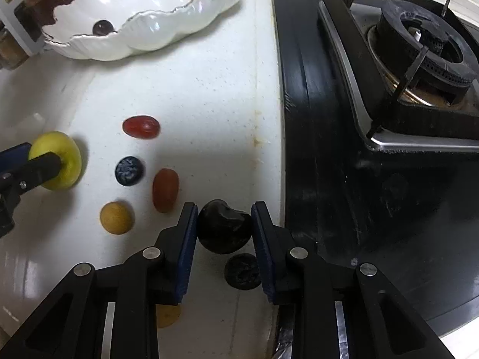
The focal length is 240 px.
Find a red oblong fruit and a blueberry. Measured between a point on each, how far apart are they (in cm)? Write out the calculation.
Red oblong fruit: pixel (141, 126), depth ~ 17.2 cm
Blueberry: pixel (129, 171), depth ~ 15.6 cm
Offset in the image plane ~ 3.2 cm
Depth offset = 17.2 - 15.6 = 1.6 cm
Straight-line distance = sqrt(offset in the image plane**2 + depth offset**2) = sqrt(3.2**2 + 1.6**2) = 3.6 cm
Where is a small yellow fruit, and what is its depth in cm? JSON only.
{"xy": [117, 217], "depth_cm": 13.5}
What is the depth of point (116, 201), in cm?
15.9
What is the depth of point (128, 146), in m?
0.181
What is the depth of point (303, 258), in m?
0.071
